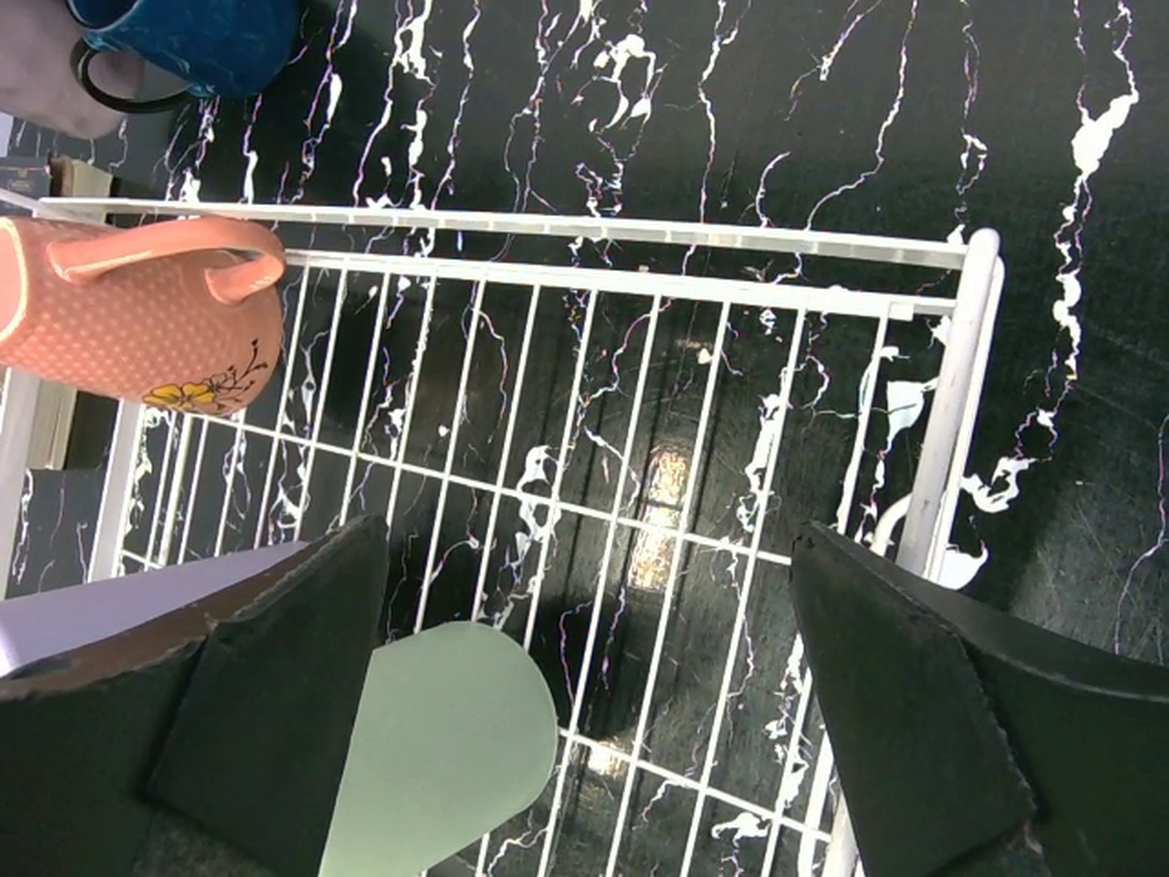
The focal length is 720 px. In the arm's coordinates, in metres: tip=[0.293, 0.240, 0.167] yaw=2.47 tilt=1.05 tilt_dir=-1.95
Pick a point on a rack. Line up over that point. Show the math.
Rack: at (950, 421)
Going straight down, the gripper lands at: (761, 532)
Gap right in the picture ≈ 0.070 m
Gap up in the picture ≈ 0.021 m
Picture right, in the arm's axes = (cos(yaw), sin(yaw)) = (cos(2.47), sin(2.47)) = (-0.783, 0.622)
Picture up, in the arm's axes = (-sin(yaw), cos(yaw)) = (-0.622, -0.783)
Move = gap right · picture right + gap up · picture up = 0.070 · (-0.783, 0.622) + 0.021 · (-0.622, -0.783) = (-0.068, 0.027) m
New position = tip + move = (0.293, 0.240) + (-0.068, 0.027) = (0.225, 0.267) m
Length of the move = √((-0.068)² + 0.027²) = 0.073 m
Lined up before moving (within 0.02 m)? 0.073 ≥ 0.02, so no
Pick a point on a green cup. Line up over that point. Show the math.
Green cup: at (441, 750)
Going straight down, the gripper lands at: (761, 532)
Gap right in the picture ≈ -0.076 m
Gap up in the picture ≈ -0.067 m
Picture right, in the arm's axes = (cos(yaw), sin(yaw)) = (cos(2.47), sin(2.47)) = (-0.783, 0.622)
Picture up, in the arm's axes = (-sin(yaw), cos(yaw)) = (-0.622, -0.783)
Move = gap right · picture right + gap up · picture up = -0.076 · (-0.783, 0.622) + (-0.067) · (-0.622, -0.783) = (0.101, 0.005) m
New position = tip + move = (0.293, 0.240) + (0.101, 0.005) = (0.394, 0.245) m
Length of the move = √(0.101² + 0.005²) = 0.101 m
Lined up before moving (within 0.02 m)? 0.101 ≥ 0.02, so no
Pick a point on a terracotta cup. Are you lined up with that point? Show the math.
Terracotta cup: at (148, 311)
Going straight down, the gripper lands at: (761, 532)
Gap right in the picture ≈ -0.219 m
Gap up in the picture ≈ 0.090 m
Picture right, in the arm's axes = (cos(yaw), sin(yaw)) = (cos(2.47), sin(2.47)) = (-0.783, 0.622)
Picture up, in the arm's axes = (-sin(yaw), cos(yaw)) = (-0.622, -0.783)
Move = gap right · picture right + gap up · picture up = -0.219 · (-0.783, 0.622) + 0.090 · (-0.622, -0.783) = (0.115, -0.207) m
New position = tip + move = (0.293, 0.240) + (0.115, -0.207) = (0.408, 0.033) m
Length of the move = √(0.115² + (-0.207)²) = 0.237 m
Lined up (within 0.02 m)? 0.237 ≥ 0.02, so no
